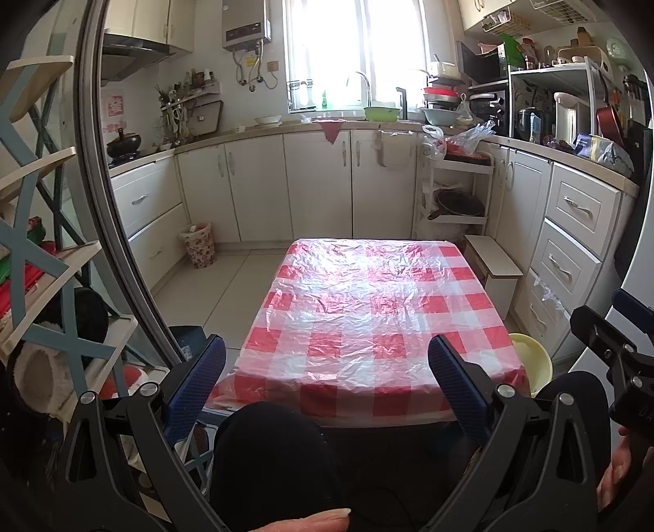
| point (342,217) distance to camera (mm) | 1487 |
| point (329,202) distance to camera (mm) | 1444 |
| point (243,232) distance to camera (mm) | 1587 |
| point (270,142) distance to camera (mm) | 1276 |
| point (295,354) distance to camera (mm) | 399 |
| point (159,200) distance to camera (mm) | 1223 |
